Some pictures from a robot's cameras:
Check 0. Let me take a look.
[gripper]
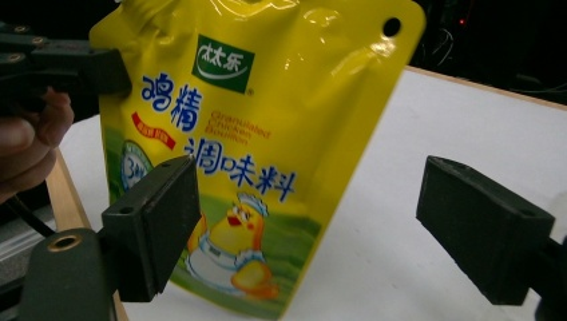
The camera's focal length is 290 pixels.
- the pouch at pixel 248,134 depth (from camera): 0.143 meters
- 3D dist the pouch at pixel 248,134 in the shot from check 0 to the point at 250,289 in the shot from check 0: 0.095 meters
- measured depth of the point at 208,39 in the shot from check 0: 0.136 meters
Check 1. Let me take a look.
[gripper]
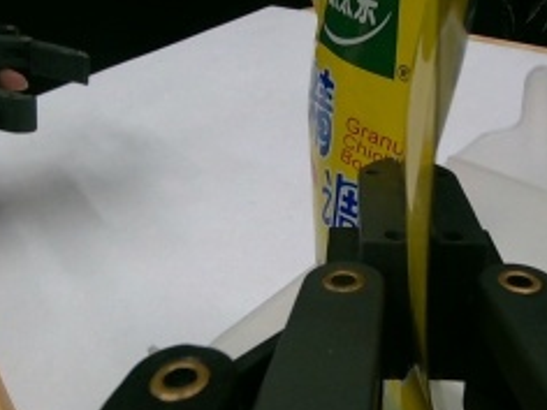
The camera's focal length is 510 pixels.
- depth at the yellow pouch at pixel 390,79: 0.105 meters
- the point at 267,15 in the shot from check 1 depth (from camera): 0.743 meters
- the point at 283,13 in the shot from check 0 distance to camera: 0.127 meters
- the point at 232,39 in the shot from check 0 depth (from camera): 0.132 meters
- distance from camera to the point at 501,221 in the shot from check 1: 0.244 meters
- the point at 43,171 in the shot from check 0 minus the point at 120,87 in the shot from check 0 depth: 0.056 meters
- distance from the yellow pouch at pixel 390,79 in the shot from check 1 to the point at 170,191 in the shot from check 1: 0.321 meters
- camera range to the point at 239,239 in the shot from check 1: 0.339 meters
